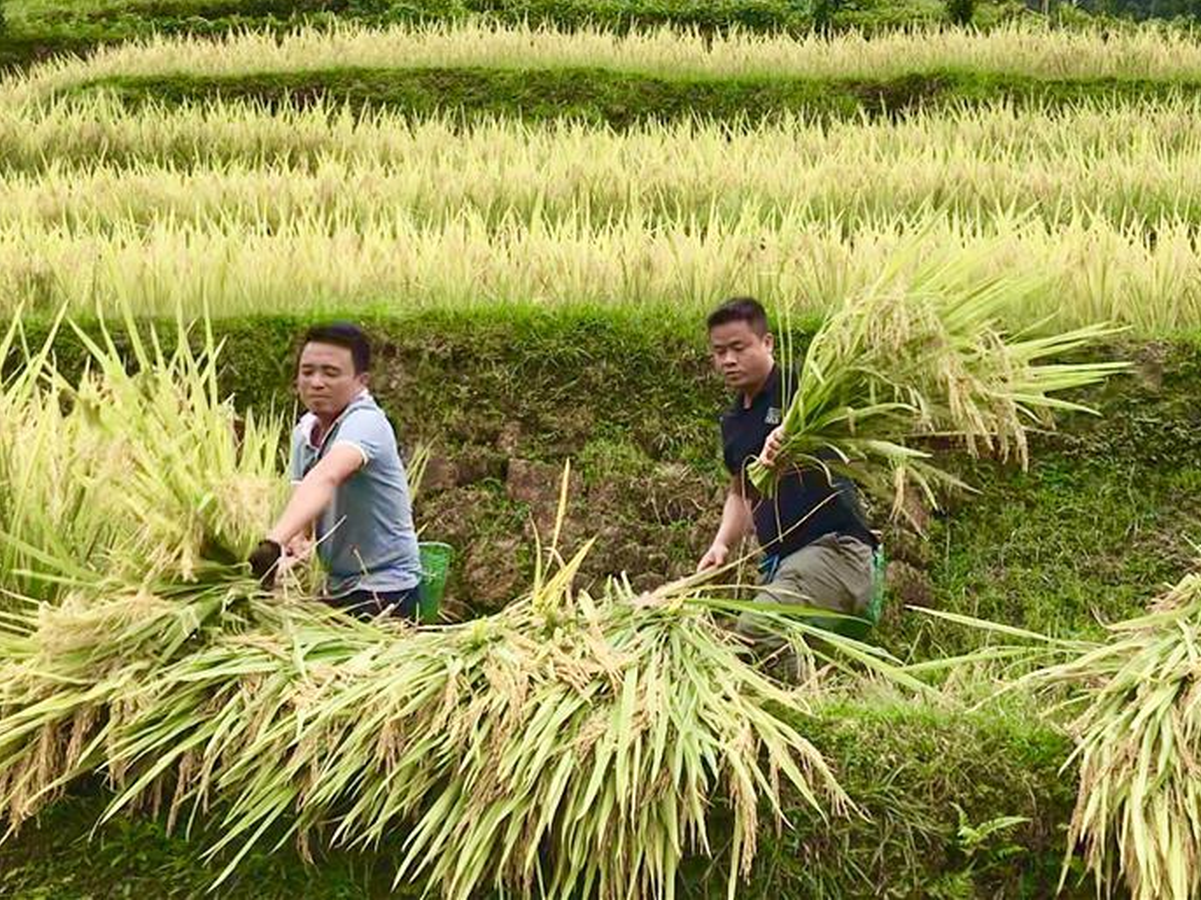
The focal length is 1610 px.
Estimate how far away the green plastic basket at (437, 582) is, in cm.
424.6
